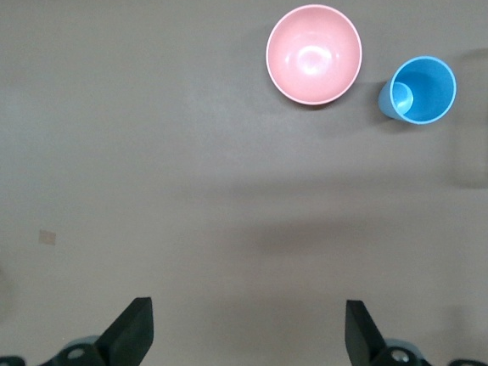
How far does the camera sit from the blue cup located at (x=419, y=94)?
49.0 cm

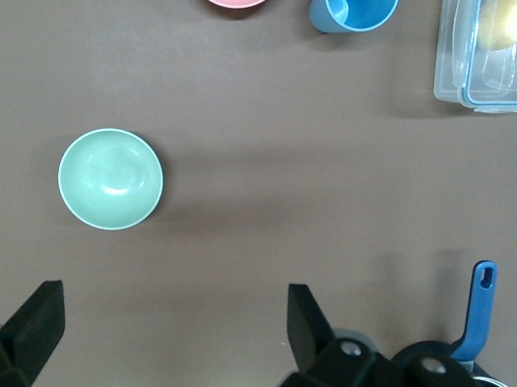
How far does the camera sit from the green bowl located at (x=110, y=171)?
53.8 cm

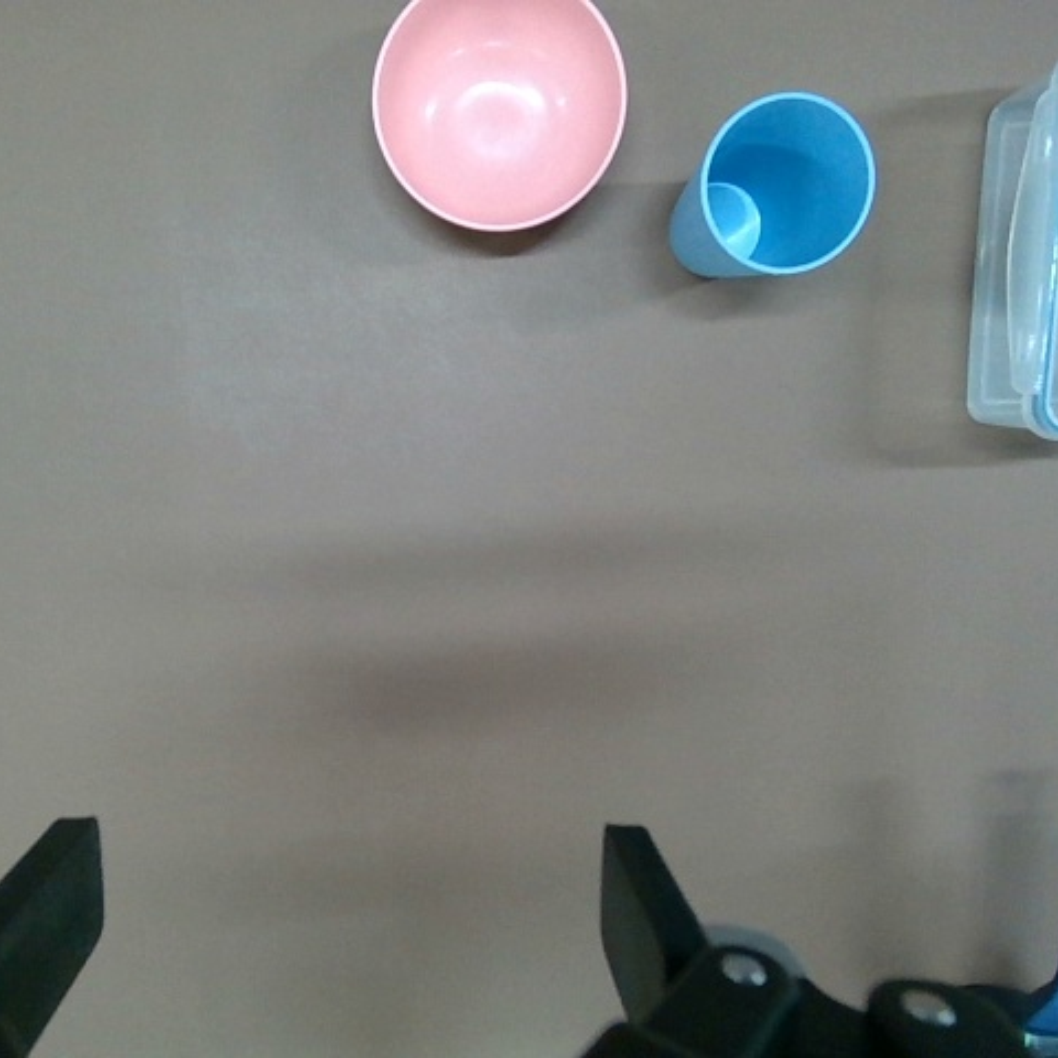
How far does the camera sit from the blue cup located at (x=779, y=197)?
47.6 cm

